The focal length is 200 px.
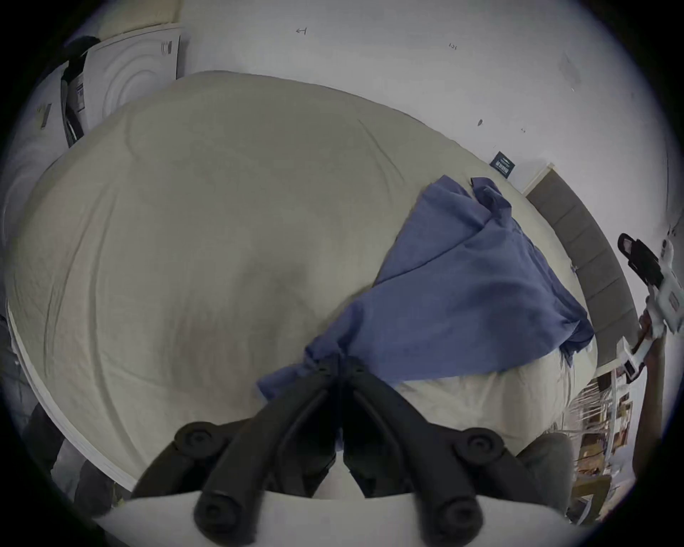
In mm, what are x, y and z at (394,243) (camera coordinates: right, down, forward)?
(50, -29, 188)

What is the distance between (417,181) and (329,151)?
0.464 feet

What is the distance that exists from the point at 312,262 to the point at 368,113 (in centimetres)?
55.4

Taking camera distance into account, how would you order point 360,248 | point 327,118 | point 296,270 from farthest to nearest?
point 327,118 → point 360,248 → point 296,270

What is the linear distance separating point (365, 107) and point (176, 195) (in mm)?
644

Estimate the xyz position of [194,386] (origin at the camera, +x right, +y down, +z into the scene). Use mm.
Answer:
(-89, 67, 88)

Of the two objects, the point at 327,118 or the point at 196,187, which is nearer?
the point at 196,187

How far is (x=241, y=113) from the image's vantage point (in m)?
0.246

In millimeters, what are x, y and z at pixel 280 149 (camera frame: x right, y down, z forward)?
(-76, -153, 210)

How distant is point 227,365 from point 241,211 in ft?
0.392

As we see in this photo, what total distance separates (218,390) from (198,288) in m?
0.066

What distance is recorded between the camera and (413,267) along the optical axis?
183 millimetres

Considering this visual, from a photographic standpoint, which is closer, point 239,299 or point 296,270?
point 239,299

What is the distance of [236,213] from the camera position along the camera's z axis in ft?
0.485

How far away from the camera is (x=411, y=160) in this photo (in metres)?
0.323

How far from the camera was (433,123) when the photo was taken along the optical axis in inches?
30.05

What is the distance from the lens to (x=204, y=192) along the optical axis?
14.7cm

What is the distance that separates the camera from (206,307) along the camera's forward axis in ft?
0.360

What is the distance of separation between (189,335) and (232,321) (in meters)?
0.031

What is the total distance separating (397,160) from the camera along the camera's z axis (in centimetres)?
29.7

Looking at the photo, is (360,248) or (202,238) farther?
(360,248)

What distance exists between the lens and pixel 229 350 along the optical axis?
105mm

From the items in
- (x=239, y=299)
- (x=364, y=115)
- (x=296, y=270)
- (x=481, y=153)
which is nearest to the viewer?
(x=239, y=299)
